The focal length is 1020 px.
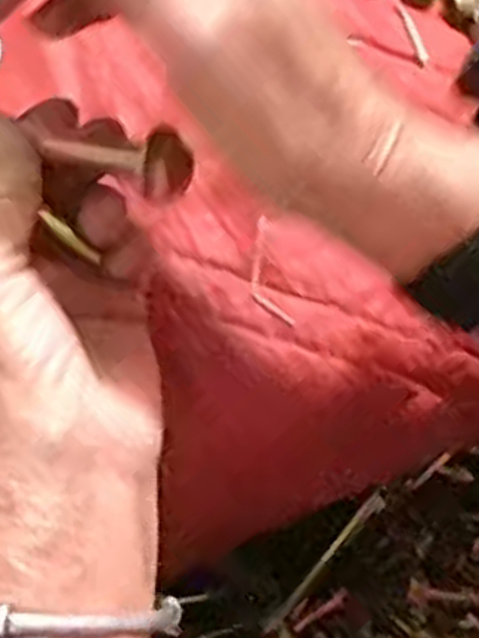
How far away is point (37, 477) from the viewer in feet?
0.895

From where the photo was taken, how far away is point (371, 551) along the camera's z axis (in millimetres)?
545

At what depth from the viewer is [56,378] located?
0.915 ft

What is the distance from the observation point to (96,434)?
0.933 feet

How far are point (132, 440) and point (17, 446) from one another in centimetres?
3.5

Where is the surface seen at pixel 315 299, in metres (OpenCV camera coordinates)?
(0.027, -0.007, 0.370)

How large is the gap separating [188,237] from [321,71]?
123mm

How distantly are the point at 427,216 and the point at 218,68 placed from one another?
0.225 ft

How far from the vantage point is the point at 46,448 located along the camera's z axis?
27.5 centimetres

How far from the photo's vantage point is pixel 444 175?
0.884 feet

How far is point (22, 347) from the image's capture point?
279 millimetres

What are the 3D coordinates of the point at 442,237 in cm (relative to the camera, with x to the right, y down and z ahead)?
(5.4, -2.2, 27.6)

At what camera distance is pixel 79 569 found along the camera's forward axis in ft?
0.897

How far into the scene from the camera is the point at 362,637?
0.514 meters

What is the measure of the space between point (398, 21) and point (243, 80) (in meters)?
0.175

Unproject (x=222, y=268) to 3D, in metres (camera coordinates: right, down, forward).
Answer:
(-0.006, -0.019, 0.370)
